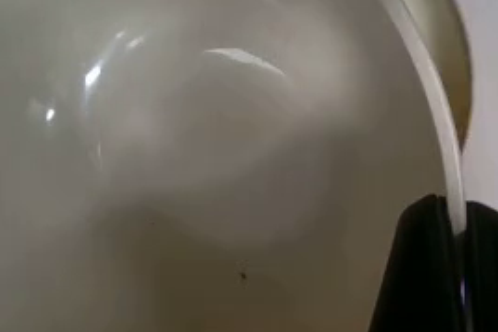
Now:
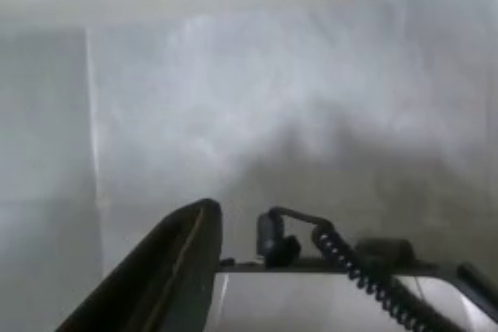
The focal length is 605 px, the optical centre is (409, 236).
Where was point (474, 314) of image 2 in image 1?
out of view
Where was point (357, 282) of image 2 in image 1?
out of view
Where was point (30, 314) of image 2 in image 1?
out of view
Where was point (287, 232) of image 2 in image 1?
out of view
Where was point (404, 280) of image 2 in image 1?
out of view
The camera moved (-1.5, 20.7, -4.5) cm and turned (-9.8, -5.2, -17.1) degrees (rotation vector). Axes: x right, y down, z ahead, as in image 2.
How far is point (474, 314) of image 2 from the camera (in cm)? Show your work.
Same point in image 1: out of view, so can't triangulate
Estimated depth ~ 50.6 cm
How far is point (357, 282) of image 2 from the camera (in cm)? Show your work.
Same point in image 1: out of view, so can't triangulate
Estimated depth ~ 50.9 cm
